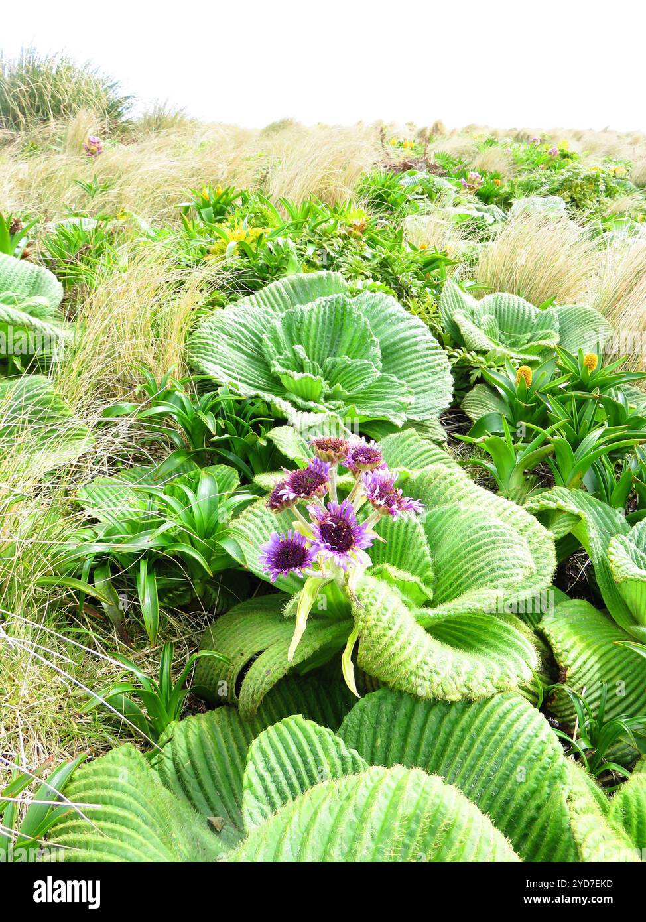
Checking the purple flower head at (338, 532) against the megaherb plant at (383, 576), the one with less depth is the purple flower head.
The purple flower head at (338, 532) is approximately 0.08 meters in width.
The campbell island daisy at (286, 555) has a width of 0.07 meters.
The vector from the campbell island daisy at (286, 555) to the purple flower head at (338, 532) has a length of 0.08 meters.
